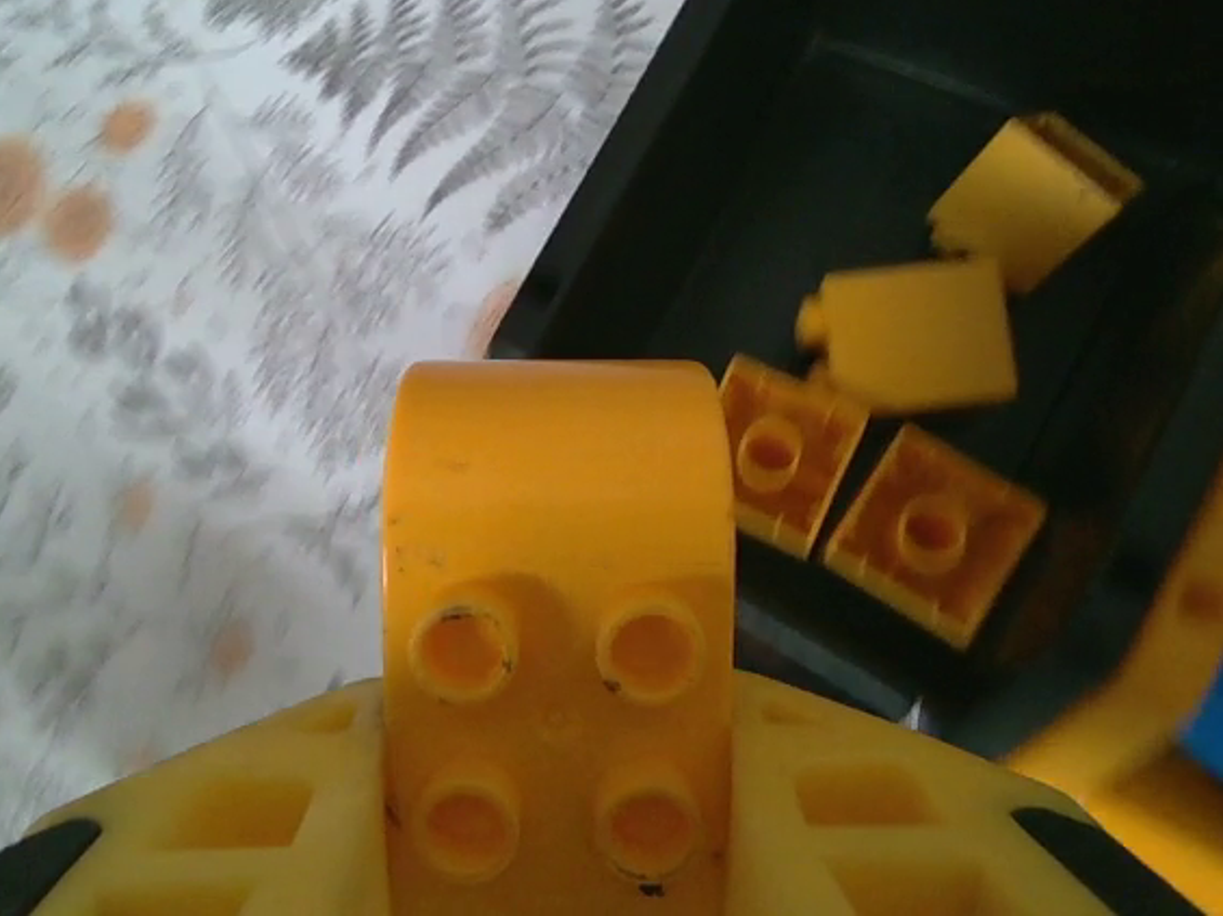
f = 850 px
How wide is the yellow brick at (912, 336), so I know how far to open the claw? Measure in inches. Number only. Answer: 1.6
